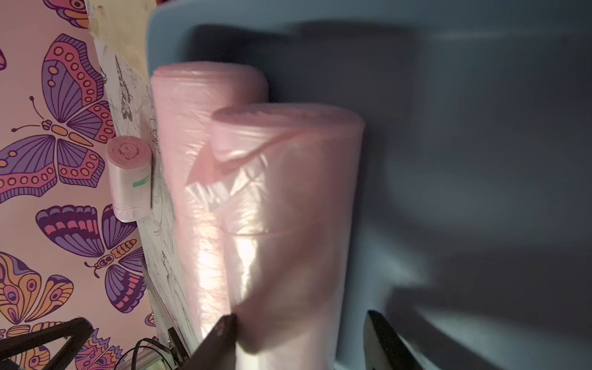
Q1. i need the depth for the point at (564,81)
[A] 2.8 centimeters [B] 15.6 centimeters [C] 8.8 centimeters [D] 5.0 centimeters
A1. D

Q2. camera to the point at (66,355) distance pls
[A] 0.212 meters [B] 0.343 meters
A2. A

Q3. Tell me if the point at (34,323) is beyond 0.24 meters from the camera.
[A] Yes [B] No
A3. A

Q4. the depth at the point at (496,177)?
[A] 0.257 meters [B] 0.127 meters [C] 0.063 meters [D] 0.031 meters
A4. C

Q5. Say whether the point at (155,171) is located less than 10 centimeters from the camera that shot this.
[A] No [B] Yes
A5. A

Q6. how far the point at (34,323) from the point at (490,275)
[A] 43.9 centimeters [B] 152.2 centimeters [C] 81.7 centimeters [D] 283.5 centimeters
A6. C

